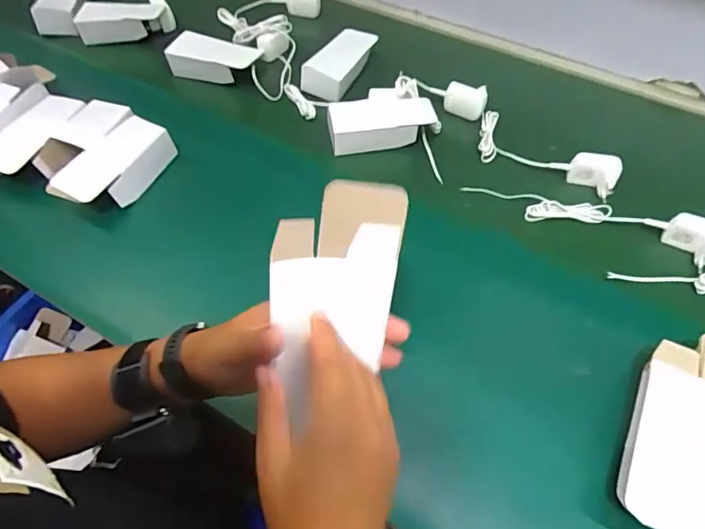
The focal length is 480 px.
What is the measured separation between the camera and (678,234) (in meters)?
0.573

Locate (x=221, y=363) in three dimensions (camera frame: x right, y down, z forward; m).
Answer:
(-0.094, 0.071, 0.340)

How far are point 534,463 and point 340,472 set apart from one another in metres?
0.269

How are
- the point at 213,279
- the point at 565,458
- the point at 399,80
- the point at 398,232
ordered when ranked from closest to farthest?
the point at 398,232 → the point at 565,458 → the point at 213,279 → the point at 399,80

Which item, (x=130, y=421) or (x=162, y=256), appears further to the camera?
(x=162, y=256)

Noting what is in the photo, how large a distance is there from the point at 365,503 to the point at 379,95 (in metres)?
0.596

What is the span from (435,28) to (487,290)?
22.58 inches

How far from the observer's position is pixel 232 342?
1.084 ft

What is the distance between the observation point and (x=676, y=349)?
453 millimetres

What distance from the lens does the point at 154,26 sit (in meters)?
0.861

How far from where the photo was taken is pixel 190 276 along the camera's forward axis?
627 millimetres

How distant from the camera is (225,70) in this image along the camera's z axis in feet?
2.398

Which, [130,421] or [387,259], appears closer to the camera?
[387,259]

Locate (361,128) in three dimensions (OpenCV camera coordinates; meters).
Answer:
(0.012, -0.186, 0.654)

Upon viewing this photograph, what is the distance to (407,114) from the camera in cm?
67.0

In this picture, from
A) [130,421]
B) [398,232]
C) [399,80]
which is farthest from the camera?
[399,80]

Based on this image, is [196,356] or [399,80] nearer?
[196,356]

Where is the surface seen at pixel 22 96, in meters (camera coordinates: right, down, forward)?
(-0.457, -0.233, 0.662)

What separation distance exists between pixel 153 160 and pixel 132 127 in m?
0.062

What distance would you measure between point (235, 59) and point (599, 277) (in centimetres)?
62.4

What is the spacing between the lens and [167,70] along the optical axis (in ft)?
2.512

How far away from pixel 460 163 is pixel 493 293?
0.227 metres

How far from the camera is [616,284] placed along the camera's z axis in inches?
21.59
